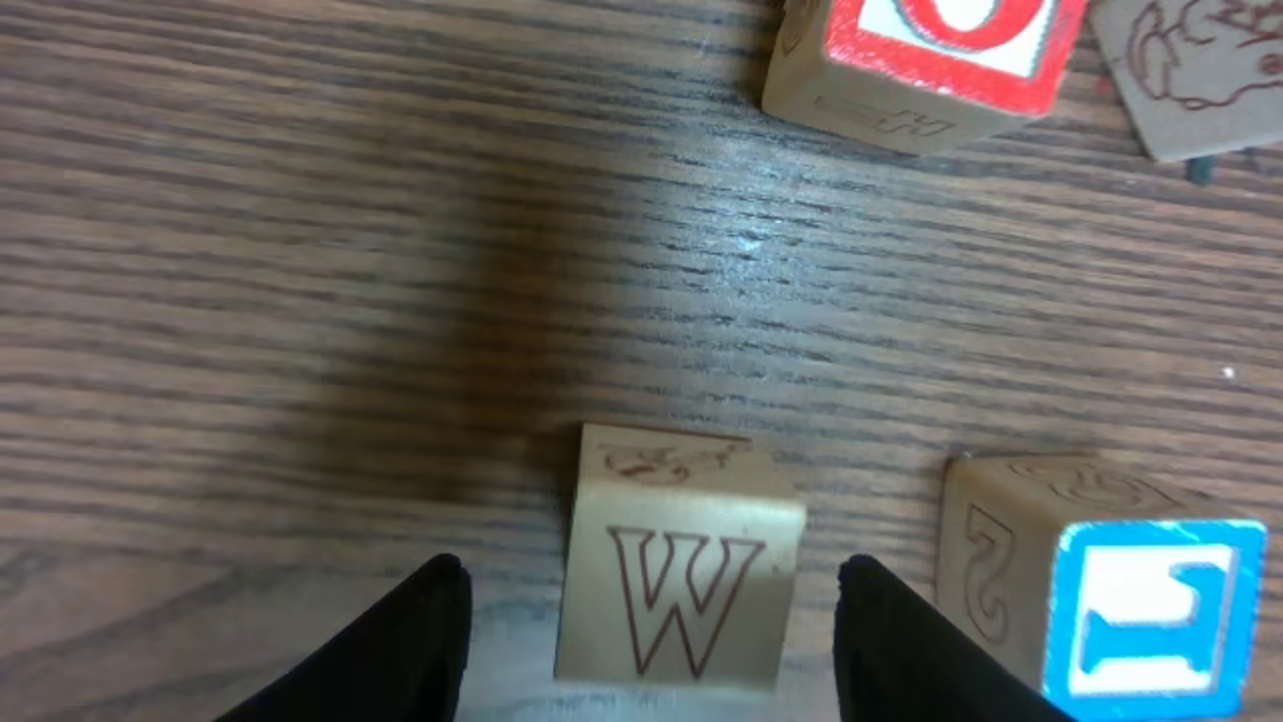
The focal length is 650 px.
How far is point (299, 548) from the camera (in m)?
0.111
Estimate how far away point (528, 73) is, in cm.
10.2
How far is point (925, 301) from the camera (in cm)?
11.2
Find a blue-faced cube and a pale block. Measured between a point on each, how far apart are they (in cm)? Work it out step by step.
Blue-faced cube: at (1103, 570), depth ≈ 8.8 cm
Pale block: at (688, 524), depth ≈ 8.3 cm
Difference in the image plane ≈ 5.7 cm
Depth difference = 8.8 − 8.3 = 0.5 cm
Straight-line distance = √(difference in the image plane² + depth difference²) = √(5.7² + 0.5²) = 5.7 cm
